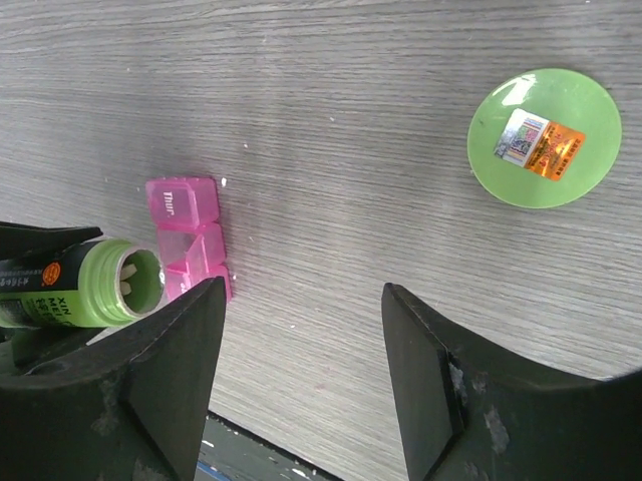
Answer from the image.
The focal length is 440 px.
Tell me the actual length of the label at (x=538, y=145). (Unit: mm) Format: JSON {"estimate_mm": 25}
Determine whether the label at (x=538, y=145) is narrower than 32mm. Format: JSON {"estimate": true}
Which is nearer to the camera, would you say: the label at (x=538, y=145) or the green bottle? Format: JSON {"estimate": "label"}
